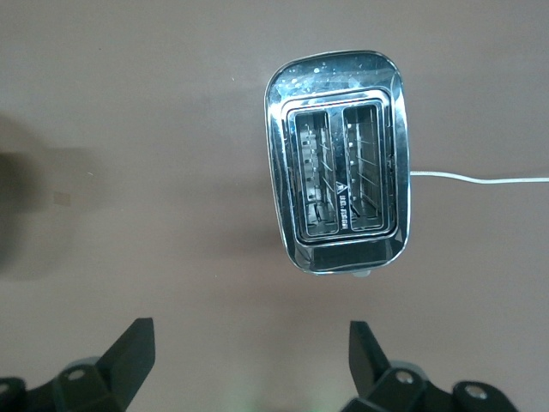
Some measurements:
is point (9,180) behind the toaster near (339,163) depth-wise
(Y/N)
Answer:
Y
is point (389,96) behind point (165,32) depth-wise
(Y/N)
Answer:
N
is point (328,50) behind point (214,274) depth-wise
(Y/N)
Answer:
N
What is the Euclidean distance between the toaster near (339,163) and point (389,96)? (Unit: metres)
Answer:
0.087 metres
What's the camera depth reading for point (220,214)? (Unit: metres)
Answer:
0.580 metres
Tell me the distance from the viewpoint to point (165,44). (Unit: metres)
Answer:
0.517 metres
